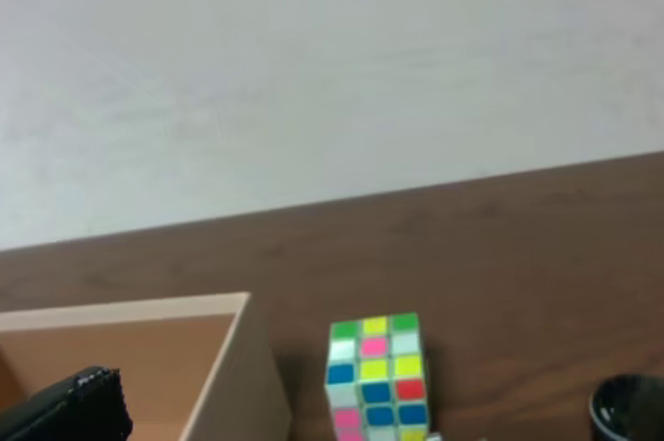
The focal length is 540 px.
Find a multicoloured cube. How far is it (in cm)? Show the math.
Position in the image: (377, 365)
Edges: (325, 386), (425, 379)
Size in pixels = √((425 - 325)² + (386 - 379)²) = 100 px
Actual size ≈ 5.4 cm
Depth = focal length · actual size / size in pixels = 540 · 5.4 / 100 = 29.2 cm
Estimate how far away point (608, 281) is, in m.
0.416
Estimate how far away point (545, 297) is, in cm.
41.1
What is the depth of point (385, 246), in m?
0.522
